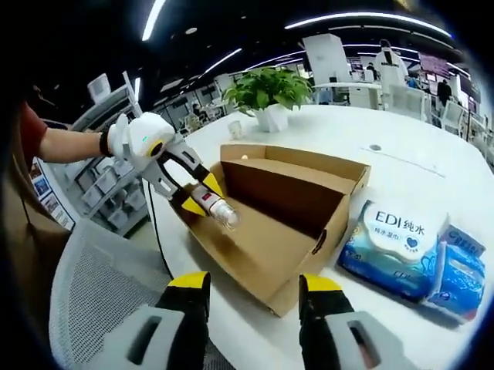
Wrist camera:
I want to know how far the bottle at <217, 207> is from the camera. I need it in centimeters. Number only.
22.2
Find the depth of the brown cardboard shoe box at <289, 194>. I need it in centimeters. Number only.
25.6
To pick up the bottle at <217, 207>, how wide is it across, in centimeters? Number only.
3.0
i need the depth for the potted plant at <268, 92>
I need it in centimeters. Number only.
54.9
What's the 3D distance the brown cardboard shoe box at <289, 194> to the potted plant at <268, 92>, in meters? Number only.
0.513
